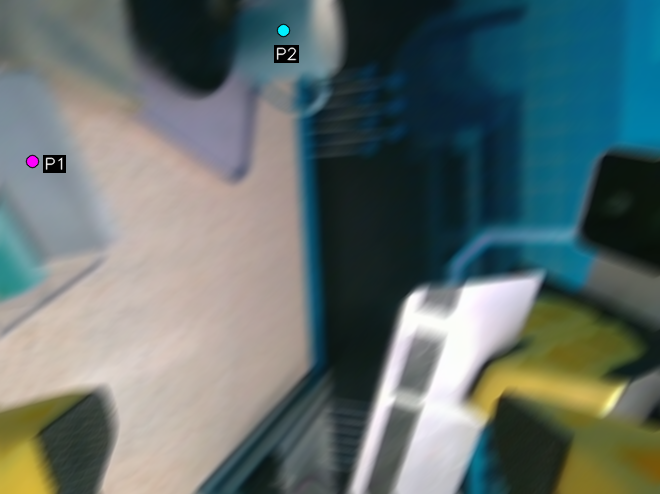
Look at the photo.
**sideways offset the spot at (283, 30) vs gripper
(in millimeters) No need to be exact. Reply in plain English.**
The side-to-side move that centers the gripper on the spot at (283, 30) is 19 mm to the left.

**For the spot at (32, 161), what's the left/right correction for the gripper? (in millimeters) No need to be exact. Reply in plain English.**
To be in line with the spot at (32, 161), the fingertips should slide 120 mm to the left.

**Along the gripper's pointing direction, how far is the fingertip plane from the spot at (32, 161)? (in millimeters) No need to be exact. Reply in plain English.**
Moving straight along its axis, the tool tip reaches the level of the spot at (32, 161) after 123 mm.

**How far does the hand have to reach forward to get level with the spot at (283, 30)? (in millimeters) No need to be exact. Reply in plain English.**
Along the gripper's pointing direction, the spot at (283, 30) lies ahead of the fingertips by 408 mm.

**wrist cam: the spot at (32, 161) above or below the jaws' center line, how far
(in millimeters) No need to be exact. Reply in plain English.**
In the end effector frame, the vertical misalignment between the approach axis and the spot at (32, 161) is 20 mm up.

